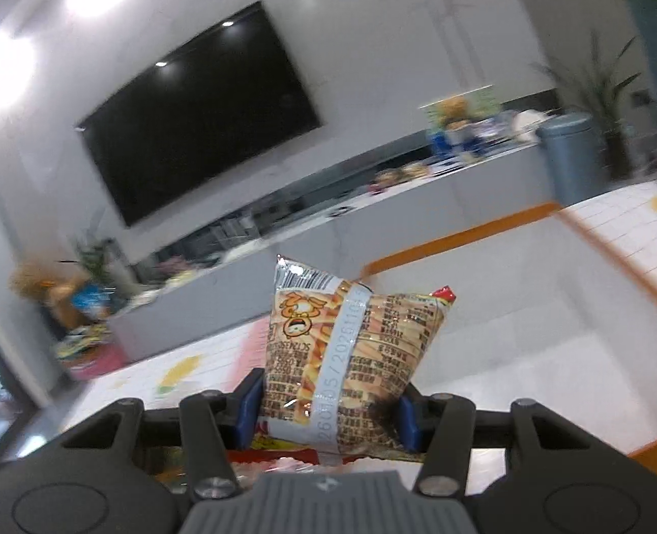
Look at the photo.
camera-nearest of the small orange-striped snack bag seen at (350, 352) and the point at (71, 87) - The small orange-striped snack bag seen at (350, 352)
the point at (49, 335) depth (from camera) - 2.25m
